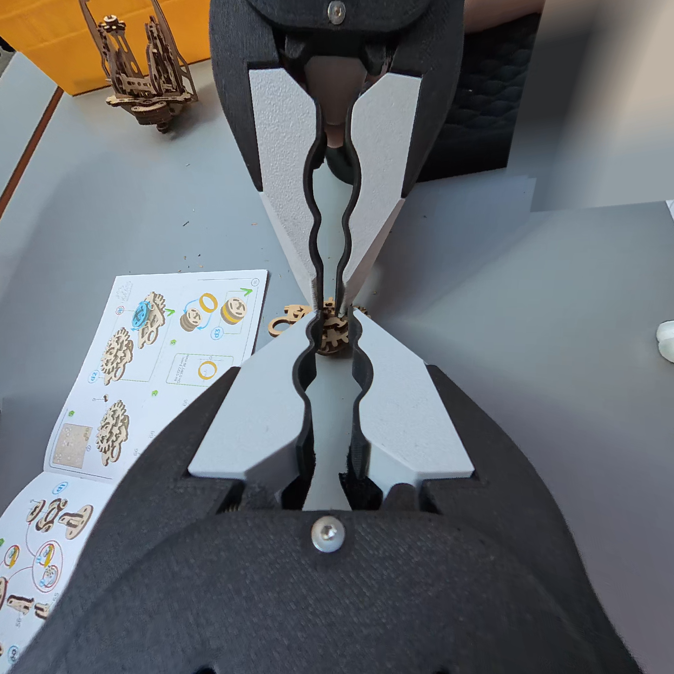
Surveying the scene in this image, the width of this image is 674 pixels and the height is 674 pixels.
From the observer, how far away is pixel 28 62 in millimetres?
443

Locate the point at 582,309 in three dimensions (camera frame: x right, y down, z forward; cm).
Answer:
(13.2, -1.5, 15.2)

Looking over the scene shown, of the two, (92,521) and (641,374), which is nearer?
(641,374)

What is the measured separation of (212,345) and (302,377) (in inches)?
4.80

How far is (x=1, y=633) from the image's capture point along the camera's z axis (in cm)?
15.3

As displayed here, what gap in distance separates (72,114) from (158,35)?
21.3cm

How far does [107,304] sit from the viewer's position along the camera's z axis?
235 millimetres

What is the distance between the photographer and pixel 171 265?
0.233m

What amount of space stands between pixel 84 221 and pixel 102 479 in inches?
9.71

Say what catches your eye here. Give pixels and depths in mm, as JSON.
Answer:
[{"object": "dark brown finished wooden model", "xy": [146, 84], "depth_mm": 255}, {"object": "white instruction booklet", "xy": [160, 364], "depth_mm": 202}, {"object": "orange-yellow box", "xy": [44, 44], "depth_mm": 313}, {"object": "matt grey tabletop", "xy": [510, 328], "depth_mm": 157}]

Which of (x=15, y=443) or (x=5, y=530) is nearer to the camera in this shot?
(x=5, y=530)

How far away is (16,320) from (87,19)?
0.264 m

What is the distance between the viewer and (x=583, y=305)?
153 millimetres

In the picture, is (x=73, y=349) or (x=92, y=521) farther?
(x=73, y=349)

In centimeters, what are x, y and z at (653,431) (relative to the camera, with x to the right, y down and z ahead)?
(14.4, 4.3, 12.9)

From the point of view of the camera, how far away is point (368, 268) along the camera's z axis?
140 millimetres

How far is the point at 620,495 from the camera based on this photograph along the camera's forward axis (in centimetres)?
12.4

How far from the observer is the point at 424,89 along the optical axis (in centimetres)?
10.8
